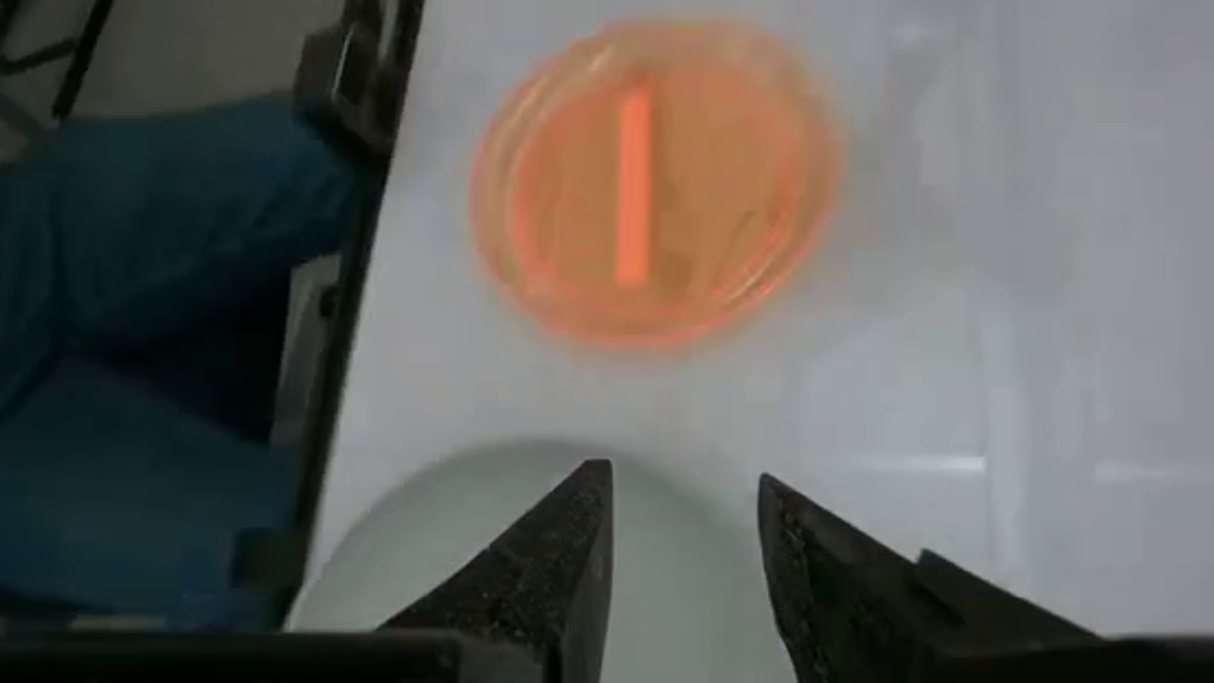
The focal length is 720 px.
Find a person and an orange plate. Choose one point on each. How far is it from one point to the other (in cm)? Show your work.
Person: at (99, 339), depth: about 46.8 cm
Orange plate: at (659, 174), depth: about 31.0 cm
Difference across the image: about 36.5 cm
Depth difference = 46.8 - 31.0 = 15.8 cm
Straight-line distance = sqrt(difference across the image^2 + depth difference^2) = sqrt(36.5^2 + 15.8^2) = 39.8 cm
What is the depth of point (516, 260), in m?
0.31
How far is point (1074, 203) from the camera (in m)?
0.26
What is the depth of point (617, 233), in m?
0.31
